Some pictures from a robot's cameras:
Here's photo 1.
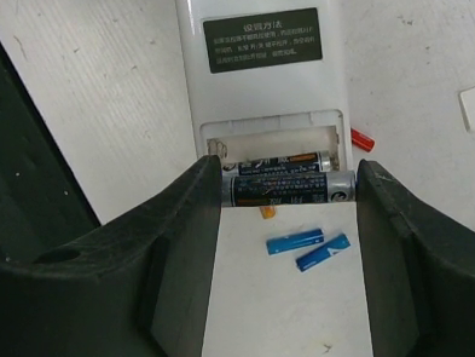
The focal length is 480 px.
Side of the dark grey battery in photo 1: right.
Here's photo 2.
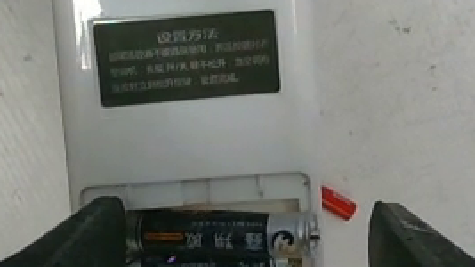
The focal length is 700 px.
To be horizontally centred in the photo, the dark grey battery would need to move right.
